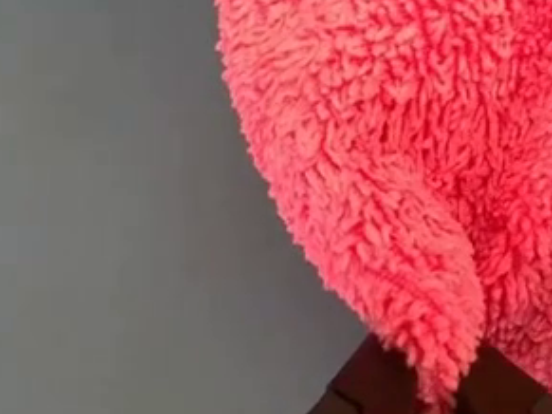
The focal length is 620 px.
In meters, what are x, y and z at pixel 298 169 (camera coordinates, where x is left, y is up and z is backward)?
(-0.004, 0.006, -0.100)

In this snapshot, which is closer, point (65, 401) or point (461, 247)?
point (461, 247)

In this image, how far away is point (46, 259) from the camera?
0.160m

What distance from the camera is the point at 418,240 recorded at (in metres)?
0.093

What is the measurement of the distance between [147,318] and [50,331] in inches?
1.09

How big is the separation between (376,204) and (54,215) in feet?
0.310

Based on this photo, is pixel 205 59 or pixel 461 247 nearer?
pixel 461 247

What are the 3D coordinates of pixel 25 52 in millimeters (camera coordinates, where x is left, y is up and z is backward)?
(61, 38, -163)

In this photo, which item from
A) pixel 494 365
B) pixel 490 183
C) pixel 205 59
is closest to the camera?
pixel 494 365

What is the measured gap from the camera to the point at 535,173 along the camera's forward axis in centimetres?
9.9

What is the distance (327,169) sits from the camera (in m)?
0.099

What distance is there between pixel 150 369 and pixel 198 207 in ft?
0.132

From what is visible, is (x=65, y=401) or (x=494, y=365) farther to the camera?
(x=65, y=401)

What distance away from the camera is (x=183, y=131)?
0.147 m

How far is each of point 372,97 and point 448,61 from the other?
0.015 m

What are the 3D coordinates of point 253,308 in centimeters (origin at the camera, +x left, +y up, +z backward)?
(0.5, -2.3, -13.9)

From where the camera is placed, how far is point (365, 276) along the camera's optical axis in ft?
0.300

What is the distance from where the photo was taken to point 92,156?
0.510 feet

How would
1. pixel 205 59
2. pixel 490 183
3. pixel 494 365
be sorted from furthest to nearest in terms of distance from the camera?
pixel 205 59, pixel 490 183, pixel 494 365

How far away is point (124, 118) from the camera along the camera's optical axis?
0.500 feet

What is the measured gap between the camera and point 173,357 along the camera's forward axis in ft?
0.480

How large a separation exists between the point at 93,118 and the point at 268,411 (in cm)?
8.1

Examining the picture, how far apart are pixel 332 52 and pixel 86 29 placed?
0.259 ft
